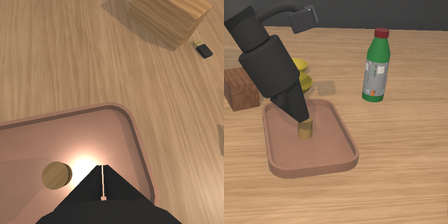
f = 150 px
1. Looking at this photo, what's the depth of the plug at x=202, y=49? Roughly is fine.
0.27m
2. what is distance between the block at x=169, y=18 and the cylinder at x=56, y=175
Roughly is fine.
0.26m
3. Ranking the block at x=169, y=18 and the tray at x=27, y=146 by distance from the camera, which comes out farther?
the block
4. Camera-to-pixel x=31, y=19 range? Roughly is fine.
0.26m
5. distance from camera to the cylinder at x=56, y=175? Roughly is fine.
0.14m
6. Depth estimate for pixel x=9, y=17, please. Roughly is fine.
0.25m
7. Determine the distance from the plug at x=202, y=49 to the tray at x=27, y=146. Roughly is fine.
0.31m
8. From the camera's point of view, is pixel x=169, y=46 or pixel x=130, y=156 farther away?
pixel x=169, y=46
